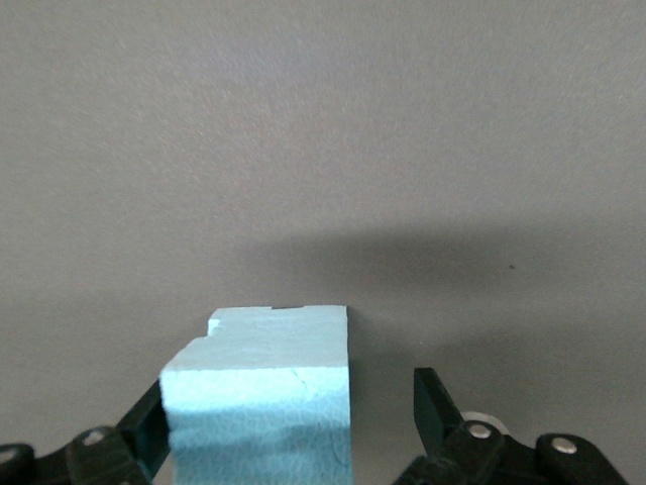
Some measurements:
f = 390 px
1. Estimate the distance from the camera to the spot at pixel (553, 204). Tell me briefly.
Depth: 16.3 cm.
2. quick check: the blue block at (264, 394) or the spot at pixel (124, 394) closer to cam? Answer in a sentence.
Pretty sure it's the blue block at (264, 394).
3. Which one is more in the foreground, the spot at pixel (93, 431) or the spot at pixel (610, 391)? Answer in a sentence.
I'd say the spot at pixel (93, 431).
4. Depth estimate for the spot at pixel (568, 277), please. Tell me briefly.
Somewhere near 16.7 cm.
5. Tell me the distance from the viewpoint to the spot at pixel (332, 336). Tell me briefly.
Maybe 13.5 cm.
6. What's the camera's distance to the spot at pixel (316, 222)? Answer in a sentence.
I'd estimate 16.7 cm.
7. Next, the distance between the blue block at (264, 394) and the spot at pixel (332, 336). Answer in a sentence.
I'd say 3.2 cm.
